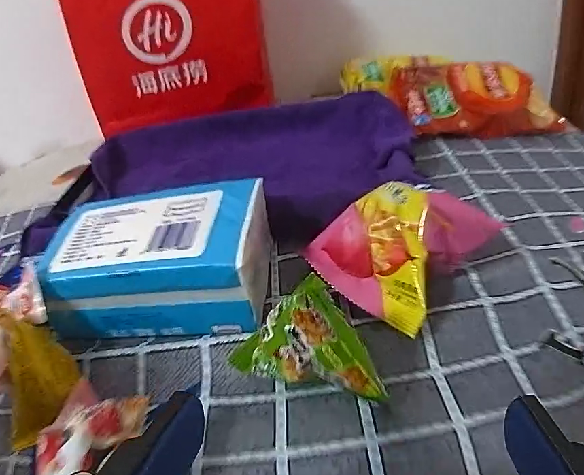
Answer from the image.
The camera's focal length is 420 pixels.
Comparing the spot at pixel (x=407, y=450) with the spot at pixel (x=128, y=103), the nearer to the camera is the spot at pixel (x=407, y=450).
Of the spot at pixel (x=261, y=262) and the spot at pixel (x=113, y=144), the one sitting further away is the spot at pixel (x=113, y=144).
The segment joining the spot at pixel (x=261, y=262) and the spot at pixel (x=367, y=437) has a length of thirteen centimetres.
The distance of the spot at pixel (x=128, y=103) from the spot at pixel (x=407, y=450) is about forty-nine centimetres.
